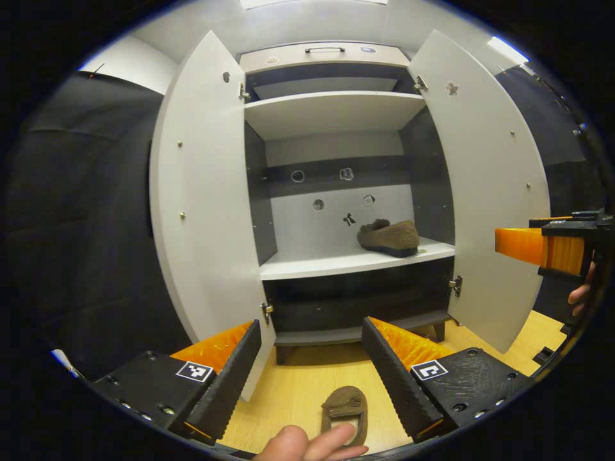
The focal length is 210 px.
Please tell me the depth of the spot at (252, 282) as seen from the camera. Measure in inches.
About 16.2in
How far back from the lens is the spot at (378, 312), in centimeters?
About 51.7cm
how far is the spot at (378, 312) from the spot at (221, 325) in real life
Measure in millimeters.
About 437mm
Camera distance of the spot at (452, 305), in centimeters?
About 40.6cm
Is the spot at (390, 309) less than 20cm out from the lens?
No
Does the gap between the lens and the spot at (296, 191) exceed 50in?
No
